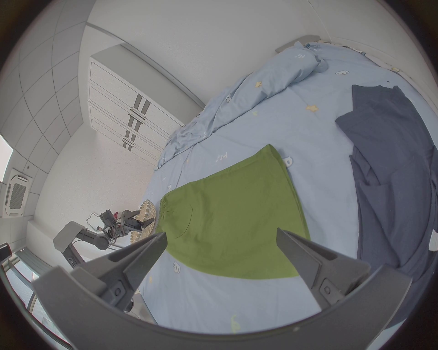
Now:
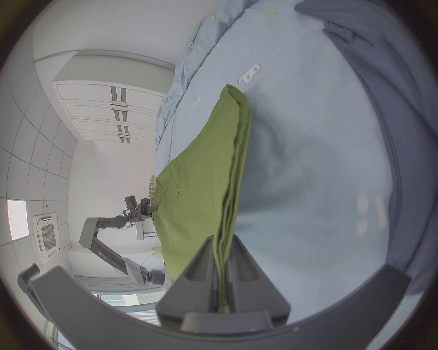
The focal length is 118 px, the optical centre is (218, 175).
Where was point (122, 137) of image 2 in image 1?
[125, 143]
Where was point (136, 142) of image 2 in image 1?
[137, 154]
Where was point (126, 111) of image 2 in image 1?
[141, 122]
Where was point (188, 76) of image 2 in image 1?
[216, 125]
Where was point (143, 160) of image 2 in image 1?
[135, 172]
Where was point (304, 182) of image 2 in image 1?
hidden
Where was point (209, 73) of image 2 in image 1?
[241, 138]
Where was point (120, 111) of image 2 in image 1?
[135, 119]
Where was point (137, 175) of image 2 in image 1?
[124, 183]
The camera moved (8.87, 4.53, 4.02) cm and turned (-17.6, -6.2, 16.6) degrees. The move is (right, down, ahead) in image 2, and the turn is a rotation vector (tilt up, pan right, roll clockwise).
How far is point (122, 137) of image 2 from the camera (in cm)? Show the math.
Match in image 1: (125, 143)
Lens distortion: too large to triangulate
Estimated depth: about 180.1 cm
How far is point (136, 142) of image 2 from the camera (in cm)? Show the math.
Match in image 1: (137, 154)
Lens distortion: too large to triangulate
Estimated depth: about 208.5 cm
